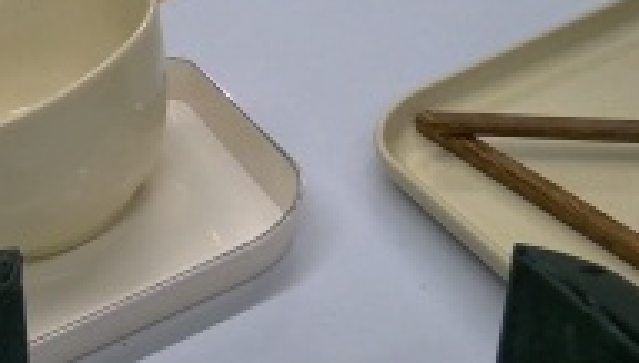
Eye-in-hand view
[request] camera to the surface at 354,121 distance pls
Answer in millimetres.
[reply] It's 288mm away.
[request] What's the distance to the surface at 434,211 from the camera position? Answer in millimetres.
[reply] I'd say 223mm.
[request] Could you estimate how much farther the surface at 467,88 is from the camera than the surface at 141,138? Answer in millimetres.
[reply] 43mm.
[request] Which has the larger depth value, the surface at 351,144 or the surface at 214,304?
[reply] It would be the surface at 351,144.
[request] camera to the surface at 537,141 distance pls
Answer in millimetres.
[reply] The surface at 537,141 sits about 254mm away.
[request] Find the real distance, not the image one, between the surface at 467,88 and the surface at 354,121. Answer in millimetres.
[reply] Around 42mm.
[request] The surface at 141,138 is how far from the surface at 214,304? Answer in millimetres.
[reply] About 62mm.
